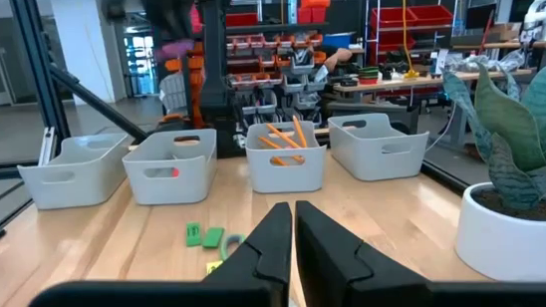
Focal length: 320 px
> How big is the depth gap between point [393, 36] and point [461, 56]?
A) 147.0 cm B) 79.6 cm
B
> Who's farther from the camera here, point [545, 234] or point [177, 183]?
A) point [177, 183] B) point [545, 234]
A
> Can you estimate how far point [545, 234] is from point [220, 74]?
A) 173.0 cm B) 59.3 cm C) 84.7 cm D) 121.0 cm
B
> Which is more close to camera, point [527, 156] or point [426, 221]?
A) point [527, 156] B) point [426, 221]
A
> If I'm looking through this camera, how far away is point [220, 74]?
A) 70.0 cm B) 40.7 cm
A
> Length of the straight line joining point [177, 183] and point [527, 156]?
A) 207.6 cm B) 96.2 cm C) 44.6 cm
C
